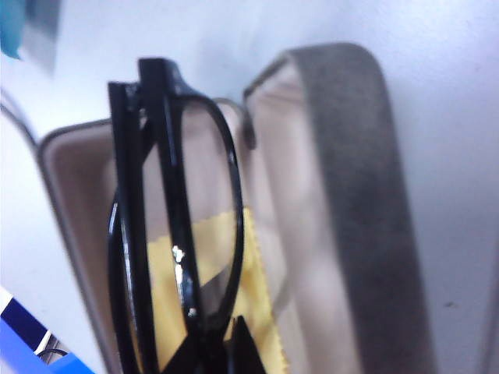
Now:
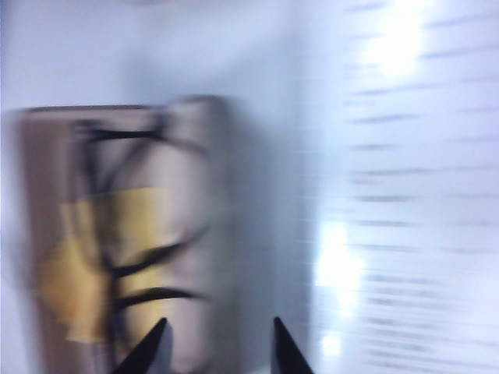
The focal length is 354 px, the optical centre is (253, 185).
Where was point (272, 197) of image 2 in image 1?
[478, 240]
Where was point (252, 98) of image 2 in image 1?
[475, 70]
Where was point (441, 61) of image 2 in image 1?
out of view
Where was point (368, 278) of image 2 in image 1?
out of view
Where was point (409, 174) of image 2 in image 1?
out of view
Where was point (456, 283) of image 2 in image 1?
out of view
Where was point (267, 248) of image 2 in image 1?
[449, 313]
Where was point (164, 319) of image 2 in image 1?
on the gripper
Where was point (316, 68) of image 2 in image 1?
out of view
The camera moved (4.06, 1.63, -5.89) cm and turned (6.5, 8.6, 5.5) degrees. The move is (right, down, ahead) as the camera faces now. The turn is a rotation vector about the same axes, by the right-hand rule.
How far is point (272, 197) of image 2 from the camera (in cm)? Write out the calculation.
Match in image 1: (478, 240)
Lens distortion: small
Corrected for the turn = (478, 240) rotated by (-6.5, -8.6, -5.5) degrees = (419, 258)
Parallax in x = 419 - 272 = 147 px
Pixels from centre = 419 - 253 = 166 px
Depth = (focal length * move right - pixels from centre * move ahead) / parallax = (354 * 4.06 - 166 * (-5.89)) / 147 = (1437.24 - (-977.74)) / 147 = 2414.98 / 147 = 16.4 cm
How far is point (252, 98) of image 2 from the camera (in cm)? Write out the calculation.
Match in image 1: (475, 70)
Lens distortion: small
Corrected for the turn = (475, 70) rotated by (-6.5, -8.6, -5.5) degrees = (393, 104)
Parallax in x = 393 - 252 = 141 px
Pixels from centre = 393 - 253 = 140 px
Depth = (focal length * move right - pixels from centre * move ahead) / parallax = (354 * 4.06 - 140 * (-5.89)) / 141 = (1437.24 - (-824.6)) / 141 = 2261.84 / 141 = 16.0 cm
